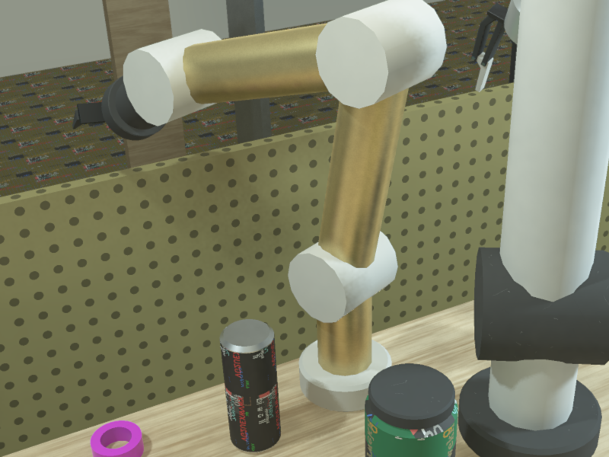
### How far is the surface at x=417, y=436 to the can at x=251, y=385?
about 17.6 centimetres

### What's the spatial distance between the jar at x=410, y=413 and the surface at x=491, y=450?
about 14.9 centimetres

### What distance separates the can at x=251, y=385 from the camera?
about 82.6 centimetres

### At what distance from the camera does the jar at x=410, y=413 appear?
about 73.2 centimetres

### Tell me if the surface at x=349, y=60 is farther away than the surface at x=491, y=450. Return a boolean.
false

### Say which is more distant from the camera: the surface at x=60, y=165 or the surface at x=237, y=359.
the surface at x=60, y=165

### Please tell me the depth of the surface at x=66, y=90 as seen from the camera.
about 461.1 centimetres

